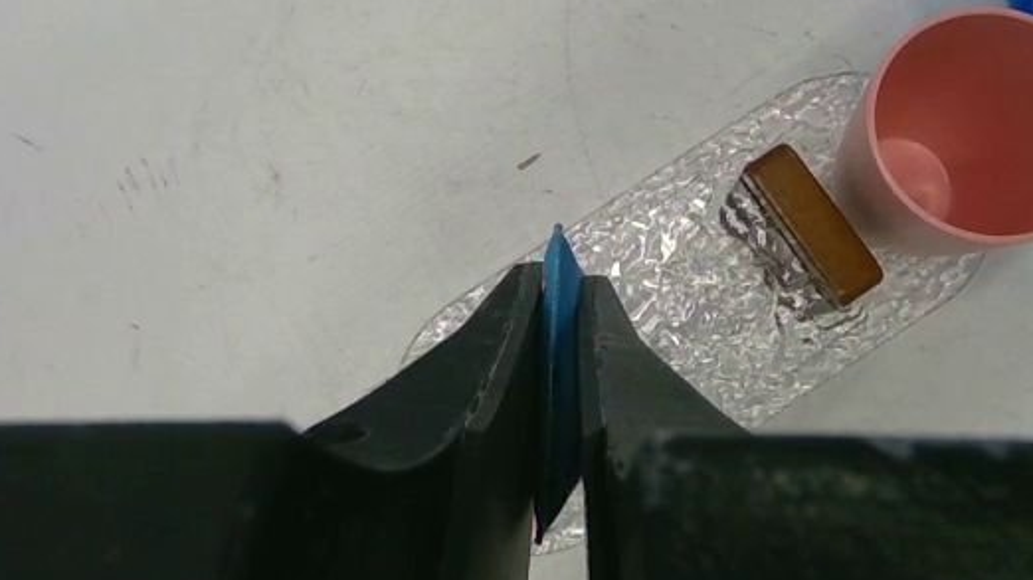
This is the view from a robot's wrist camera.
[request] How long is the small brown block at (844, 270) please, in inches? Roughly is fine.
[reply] 2 inches.
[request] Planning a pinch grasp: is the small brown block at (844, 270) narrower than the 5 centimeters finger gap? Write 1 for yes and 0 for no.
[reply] 1
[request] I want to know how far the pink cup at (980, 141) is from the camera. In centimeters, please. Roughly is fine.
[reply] 31 centimeters.
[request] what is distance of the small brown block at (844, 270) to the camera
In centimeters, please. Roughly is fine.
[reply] 26 centimeters.
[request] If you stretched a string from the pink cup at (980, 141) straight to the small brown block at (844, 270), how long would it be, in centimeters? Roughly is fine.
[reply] 10 centimeters.
